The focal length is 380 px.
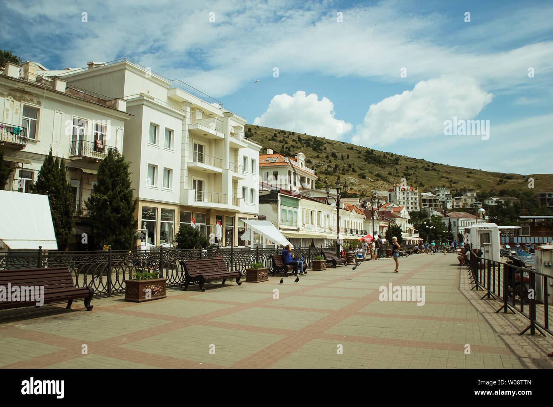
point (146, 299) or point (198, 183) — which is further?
point (198, 183)

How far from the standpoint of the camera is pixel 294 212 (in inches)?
1674

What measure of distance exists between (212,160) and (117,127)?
10.6m

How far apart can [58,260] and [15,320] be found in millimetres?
1968

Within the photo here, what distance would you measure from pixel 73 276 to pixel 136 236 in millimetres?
12563

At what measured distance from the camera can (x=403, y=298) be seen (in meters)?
10.9

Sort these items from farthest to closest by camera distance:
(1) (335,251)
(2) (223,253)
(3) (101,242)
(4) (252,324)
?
1. (1) (335,251)
2. (3) (101,242)
3. (2) (223,253)
4. (4) (252,324)

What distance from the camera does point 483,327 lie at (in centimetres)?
736

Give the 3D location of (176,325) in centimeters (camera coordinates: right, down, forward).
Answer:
(-189, 232, 720)

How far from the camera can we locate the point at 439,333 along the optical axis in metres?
6.79

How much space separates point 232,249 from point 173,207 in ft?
50.3

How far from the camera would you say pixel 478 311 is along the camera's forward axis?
9.10 meters

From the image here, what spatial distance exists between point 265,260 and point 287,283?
10.9 ft

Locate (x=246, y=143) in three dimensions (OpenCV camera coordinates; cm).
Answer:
(-306, -624, 3928)

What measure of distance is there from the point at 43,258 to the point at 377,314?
775 centimetres

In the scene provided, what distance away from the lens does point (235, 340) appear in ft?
20.2

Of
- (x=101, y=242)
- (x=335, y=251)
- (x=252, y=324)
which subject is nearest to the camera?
(x=252, y=324)

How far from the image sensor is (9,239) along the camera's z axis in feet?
42.1

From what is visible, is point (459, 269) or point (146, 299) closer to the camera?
point (146, 299)

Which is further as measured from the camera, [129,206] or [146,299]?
[129,206]

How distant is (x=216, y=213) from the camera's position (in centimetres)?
3409

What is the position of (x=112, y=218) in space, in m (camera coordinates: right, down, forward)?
(-9.28, 0.83, 21.52)

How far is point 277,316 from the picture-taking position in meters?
8.20
